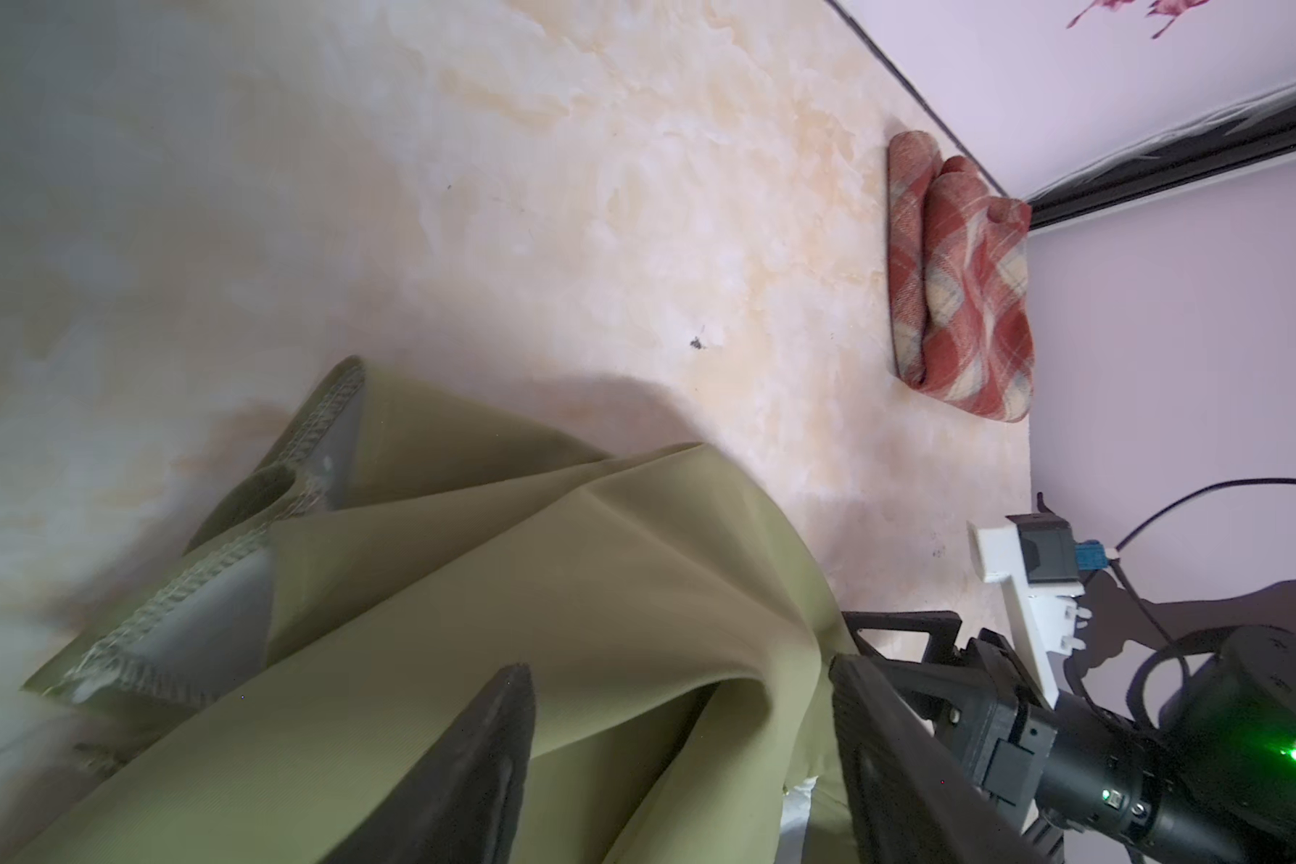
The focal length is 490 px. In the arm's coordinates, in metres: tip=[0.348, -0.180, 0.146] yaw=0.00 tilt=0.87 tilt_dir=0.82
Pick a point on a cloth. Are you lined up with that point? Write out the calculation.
Cloth: at (960, 328)
Going straight down, the gripper lands at: (472, 590)
Offset right in the image ≈ 0.362 m
Offset up in the image ≈ 0.157 m
Image right, in the arm's axes = (cos(yaw), sin(yaw)) = (cos(0.00), sin(0.00)) = (1.000, 0.000)
Image up, in the arm's axes = (-sin(yaw), cos(yaw)) = (0.000, 1.000)
Move = offset right × image right + offset up × image up = 0.362 × (1.000, 0.000) + 0.157 × (0.000, 1.000) = (0.362, 0.157) m
New position = tip + move = (0.348, -0.180) + (0.362, 0.157) = (0.710, -0.023) m
Distance to move = √(0.362² + 0.157²) = 0.395 m
Lined up (within 0.02 m)? 0.395 ≥ 0.02, so no
